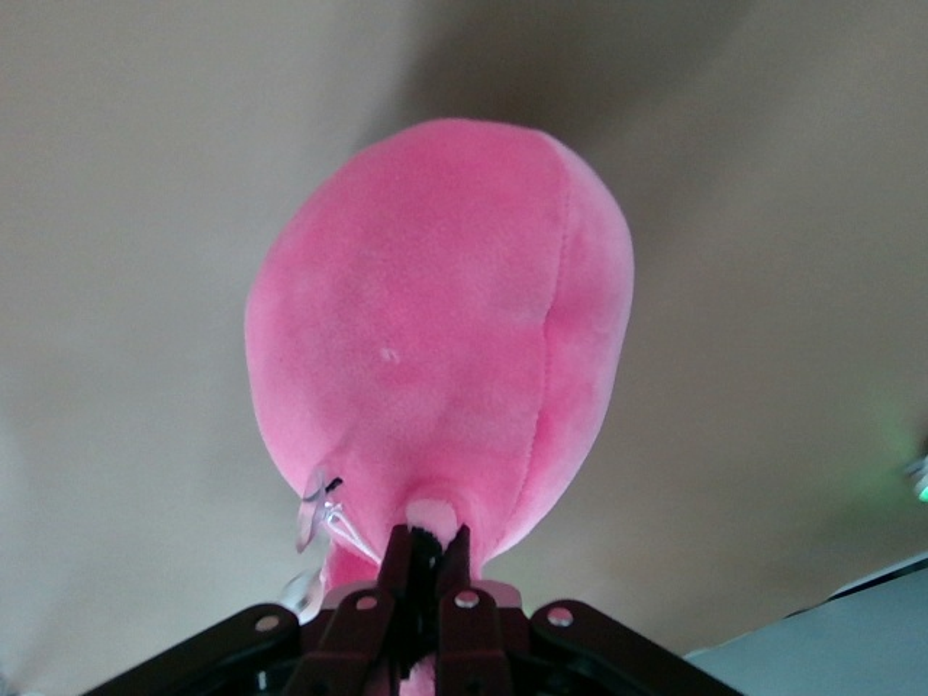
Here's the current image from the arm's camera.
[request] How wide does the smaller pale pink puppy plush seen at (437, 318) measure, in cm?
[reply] 12.6 cm.
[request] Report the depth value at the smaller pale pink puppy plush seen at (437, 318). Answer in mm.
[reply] 169 mm.
